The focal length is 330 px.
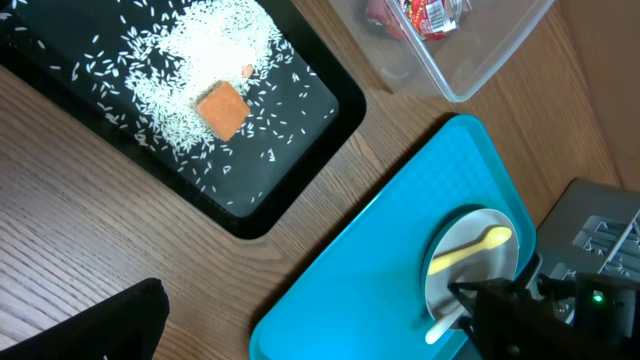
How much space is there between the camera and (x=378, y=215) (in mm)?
403

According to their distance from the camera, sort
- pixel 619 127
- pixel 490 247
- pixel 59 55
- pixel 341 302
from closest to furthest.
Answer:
pixel 59 55
pixel 341 302
pixel 490 247
pixel 619 127

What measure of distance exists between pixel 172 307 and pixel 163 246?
0.07 metres

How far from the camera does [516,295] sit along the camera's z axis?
38.4 centimetres

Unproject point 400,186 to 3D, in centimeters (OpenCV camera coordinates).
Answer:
(9.9, 0.7, 40.8)

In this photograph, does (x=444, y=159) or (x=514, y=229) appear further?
(x=514, y=229)

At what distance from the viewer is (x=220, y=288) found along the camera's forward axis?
0.34 meters

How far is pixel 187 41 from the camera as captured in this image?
0.931 feet

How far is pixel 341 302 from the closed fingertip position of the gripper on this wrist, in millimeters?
333

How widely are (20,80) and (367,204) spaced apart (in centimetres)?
33.1

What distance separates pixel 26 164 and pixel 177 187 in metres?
0.11

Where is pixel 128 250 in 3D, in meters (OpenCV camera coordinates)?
(-0.178, 0.064, 0.297)

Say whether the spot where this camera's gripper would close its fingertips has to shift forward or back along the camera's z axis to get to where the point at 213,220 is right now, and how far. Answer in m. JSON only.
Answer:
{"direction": "forward", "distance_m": 0.215}

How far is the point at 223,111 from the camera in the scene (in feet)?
0.93

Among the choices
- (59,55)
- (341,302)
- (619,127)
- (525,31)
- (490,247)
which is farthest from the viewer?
(619,127)

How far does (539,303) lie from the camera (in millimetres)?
401

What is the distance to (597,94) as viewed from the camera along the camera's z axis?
1.761 ft

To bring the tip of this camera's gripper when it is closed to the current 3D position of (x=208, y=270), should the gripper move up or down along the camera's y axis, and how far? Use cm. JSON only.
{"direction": "down", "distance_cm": 5.8}

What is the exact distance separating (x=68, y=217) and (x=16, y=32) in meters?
0.14

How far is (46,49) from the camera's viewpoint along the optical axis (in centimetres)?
24.6

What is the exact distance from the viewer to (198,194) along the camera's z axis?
12.22 inches

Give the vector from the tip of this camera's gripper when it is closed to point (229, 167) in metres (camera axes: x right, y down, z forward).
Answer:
(-0.089, -0.047, 0.223)

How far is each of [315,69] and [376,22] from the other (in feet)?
0.24

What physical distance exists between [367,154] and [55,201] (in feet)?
0.99

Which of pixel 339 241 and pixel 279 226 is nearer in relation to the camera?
pixel 279 226

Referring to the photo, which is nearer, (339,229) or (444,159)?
(339,229)

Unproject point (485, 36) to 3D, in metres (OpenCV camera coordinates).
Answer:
(0.178, -0.157, 0.350)
